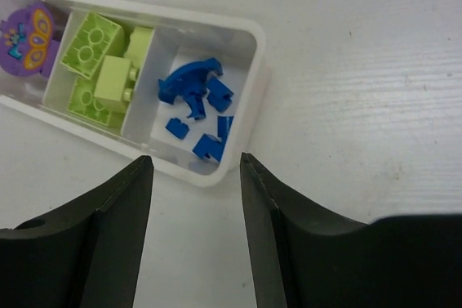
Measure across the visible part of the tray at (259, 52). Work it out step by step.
True size ≈ 9.7 cm
Edge pixels: (91, 141), (137, 3)
Apparent size = √((137 − 91)² + (141 − 3)²) = 145 px
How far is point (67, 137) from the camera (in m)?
0.306
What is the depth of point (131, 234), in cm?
10.8
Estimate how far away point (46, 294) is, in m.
0.057
